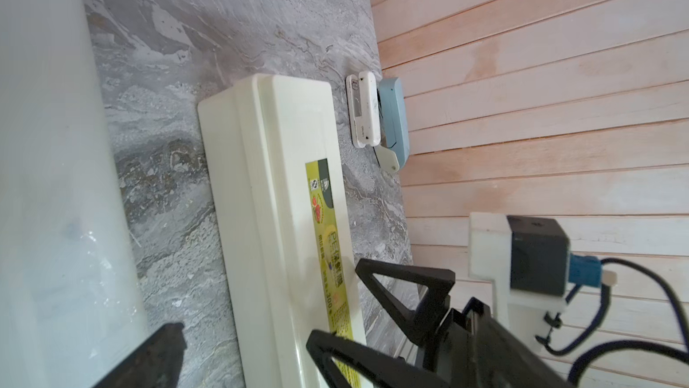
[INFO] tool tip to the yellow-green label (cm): 13.7
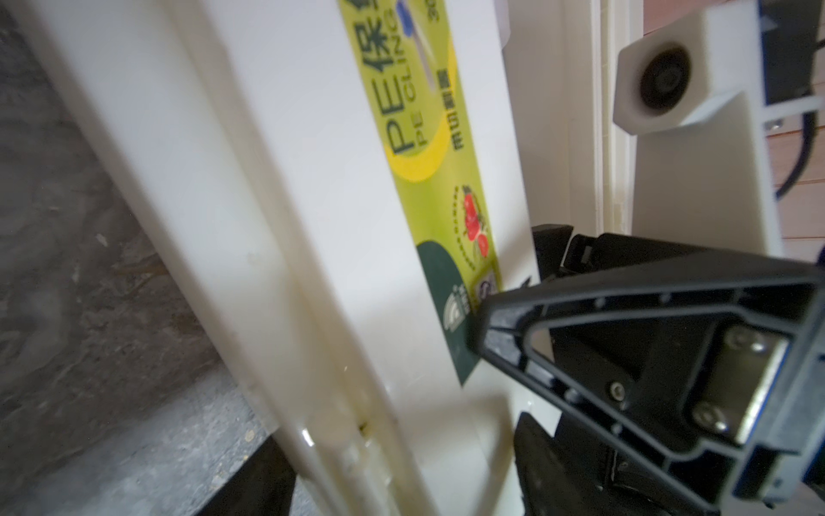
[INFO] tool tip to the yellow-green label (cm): 10.2
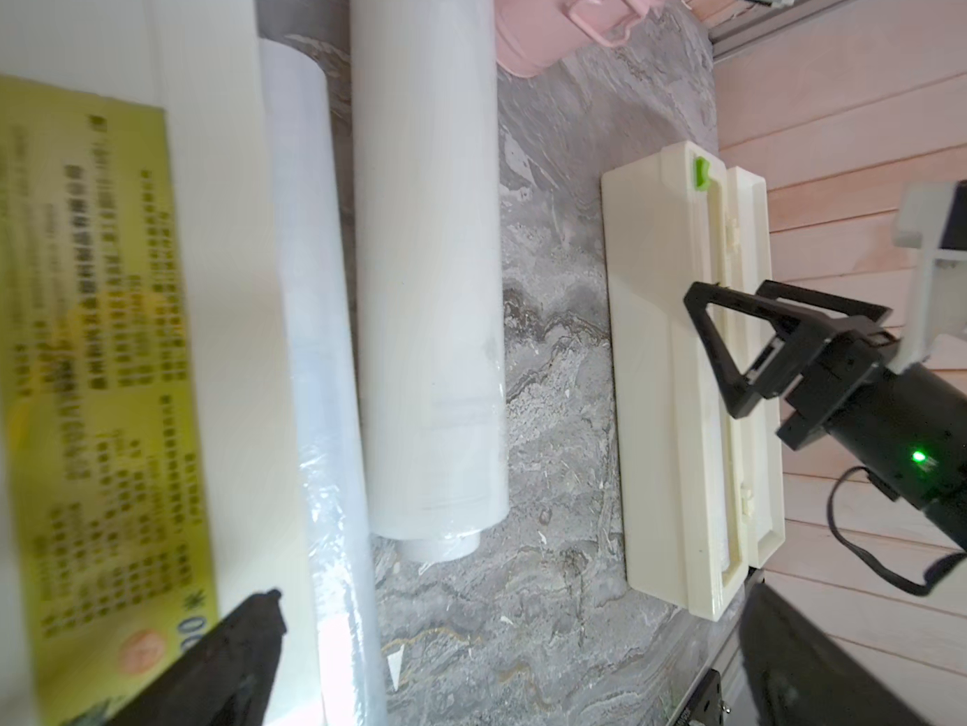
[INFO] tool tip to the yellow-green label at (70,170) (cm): 11.8
